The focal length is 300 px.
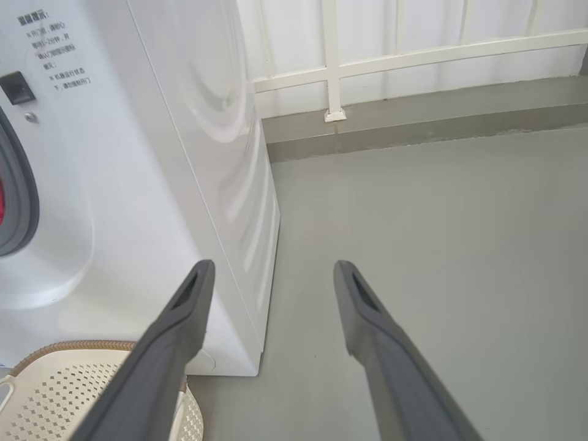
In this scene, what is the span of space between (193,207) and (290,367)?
0.345 meters

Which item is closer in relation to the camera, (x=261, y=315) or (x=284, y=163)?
(x=261, y=315)

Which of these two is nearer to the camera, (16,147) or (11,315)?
(16,147)

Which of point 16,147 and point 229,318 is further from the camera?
point 229,318

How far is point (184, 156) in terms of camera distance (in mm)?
281

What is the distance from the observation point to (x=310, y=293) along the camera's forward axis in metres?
0.614

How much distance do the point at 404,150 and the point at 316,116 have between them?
0.370 meters

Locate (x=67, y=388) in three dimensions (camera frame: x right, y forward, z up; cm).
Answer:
(-37.5, 43.5, -27.8)

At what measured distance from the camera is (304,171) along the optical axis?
103.9cm

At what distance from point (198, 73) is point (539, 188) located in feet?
2.729

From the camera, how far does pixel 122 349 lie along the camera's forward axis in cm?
39.5

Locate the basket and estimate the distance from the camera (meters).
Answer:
[68,347], 0.404 meters

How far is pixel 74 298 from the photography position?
0.345 meters

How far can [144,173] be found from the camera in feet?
0.776

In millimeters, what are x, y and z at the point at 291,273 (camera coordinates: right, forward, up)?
(-8, 666, -120)

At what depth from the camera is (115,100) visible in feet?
0.663

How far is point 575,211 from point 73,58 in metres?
0.912

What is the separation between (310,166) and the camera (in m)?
1.055
